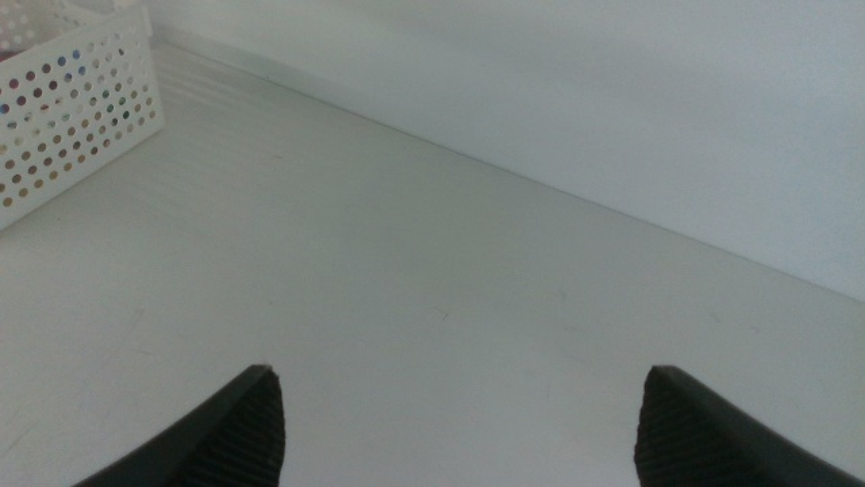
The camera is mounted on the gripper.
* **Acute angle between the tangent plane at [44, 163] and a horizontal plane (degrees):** 81
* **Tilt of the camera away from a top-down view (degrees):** 47
